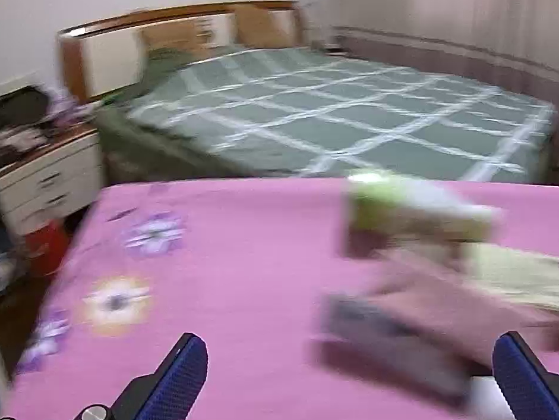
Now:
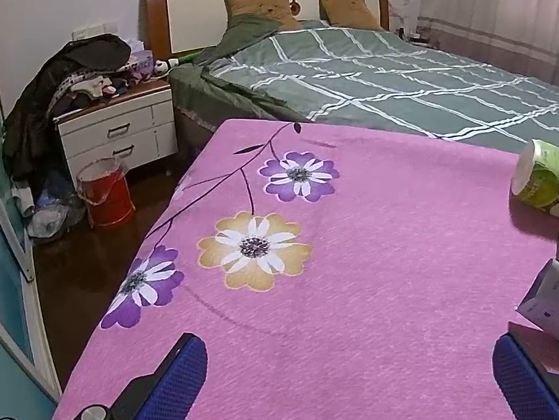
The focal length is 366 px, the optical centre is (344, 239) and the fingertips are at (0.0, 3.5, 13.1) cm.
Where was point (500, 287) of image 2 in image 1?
[309, 313]
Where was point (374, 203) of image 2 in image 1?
[212, 251]
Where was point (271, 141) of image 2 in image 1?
[139, 205]
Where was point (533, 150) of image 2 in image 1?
[354, 181]
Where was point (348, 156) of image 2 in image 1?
[197, 210]
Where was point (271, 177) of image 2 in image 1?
[135, 240]
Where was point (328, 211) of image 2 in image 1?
[175, 264]
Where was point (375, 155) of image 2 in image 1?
[217, 206]
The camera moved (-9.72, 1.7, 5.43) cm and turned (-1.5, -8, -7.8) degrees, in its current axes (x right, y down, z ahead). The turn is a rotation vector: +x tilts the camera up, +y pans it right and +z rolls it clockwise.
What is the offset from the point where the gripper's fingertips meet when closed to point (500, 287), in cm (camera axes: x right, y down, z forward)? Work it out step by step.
Same point in image 1: (309, 313)
Lens distortion: too large to triangulate
Depth by eye ~ 22.0 cm
Right of the camera ~ 10.1 cm
Down from the camera ~ 3.1 cm
From the fingertips = (right, down, depth) - fingertips = (10.1, 3.1, 22.0) - (0.0, 3.5, 13.1) = (10.1, -0.4, 8.9) cm
Between the fingers? no
